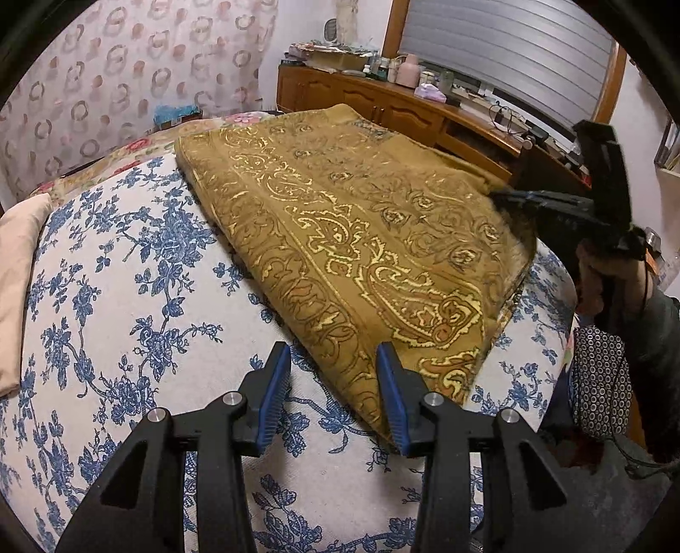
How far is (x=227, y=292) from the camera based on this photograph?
0.15 metres

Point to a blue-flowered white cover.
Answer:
[128, 298]

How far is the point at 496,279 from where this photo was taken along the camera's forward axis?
0.16 metres

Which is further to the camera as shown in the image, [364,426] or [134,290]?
[134,290]

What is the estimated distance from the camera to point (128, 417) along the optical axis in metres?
0.10

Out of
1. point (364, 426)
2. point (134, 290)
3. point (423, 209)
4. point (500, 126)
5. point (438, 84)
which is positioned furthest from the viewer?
point (438, 84)

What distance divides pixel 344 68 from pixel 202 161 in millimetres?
1615

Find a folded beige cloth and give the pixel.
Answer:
(17,277)

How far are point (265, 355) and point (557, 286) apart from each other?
306 mm

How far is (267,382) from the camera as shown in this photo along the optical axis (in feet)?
0.29

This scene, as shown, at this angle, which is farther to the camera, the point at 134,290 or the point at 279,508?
the point at 134,290

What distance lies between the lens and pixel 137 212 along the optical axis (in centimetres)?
18.9

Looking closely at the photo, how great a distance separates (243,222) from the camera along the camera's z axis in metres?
0.17

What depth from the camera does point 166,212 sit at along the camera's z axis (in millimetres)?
193

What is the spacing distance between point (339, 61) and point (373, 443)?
5.949 feet

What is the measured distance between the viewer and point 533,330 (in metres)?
0.17

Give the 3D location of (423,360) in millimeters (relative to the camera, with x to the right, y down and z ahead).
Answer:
(44, 36, 121)

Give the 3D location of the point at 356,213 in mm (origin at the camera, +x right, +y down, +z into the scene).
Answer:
(17, -56, 192)

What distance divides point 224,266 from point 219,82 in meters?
2.02
